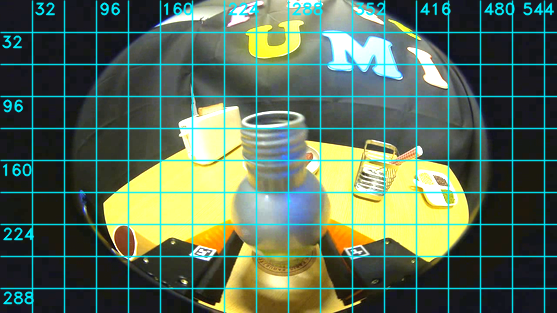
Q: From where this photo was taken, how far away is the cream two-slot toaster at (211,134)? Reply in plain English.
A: The scene depth at the cream two-slot toaster at (211,134) is 381 millimetres.
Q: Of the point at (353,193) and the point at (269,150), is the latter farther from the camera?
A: No
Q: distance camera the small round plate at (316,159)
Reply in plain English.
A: The scene depth at the small round plate at (316,159) is 309 millimetres.
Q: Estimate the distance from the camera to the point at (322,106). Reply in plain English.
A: The depth of the point at (322,106) is 500 millimetres.
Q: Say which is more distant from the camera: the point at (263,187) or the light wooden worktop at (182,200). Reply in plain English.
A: As for the point at (263,187) and the light wooden worktop at (182,200), the farther away is the light wooden worktop at (182,200).
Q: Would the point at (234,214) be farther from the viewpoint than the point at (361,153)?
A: No
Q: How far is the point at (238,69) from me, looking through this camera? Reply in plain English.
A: In camera coordinates, the point at (238,69) has a depth of 567 millimetres.
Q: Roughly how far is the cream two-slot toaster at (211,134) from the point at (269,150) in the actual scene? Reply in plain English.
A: From the cream two-slot toaster at (211,134) to the point at (269,150) it is 391 millimetres.
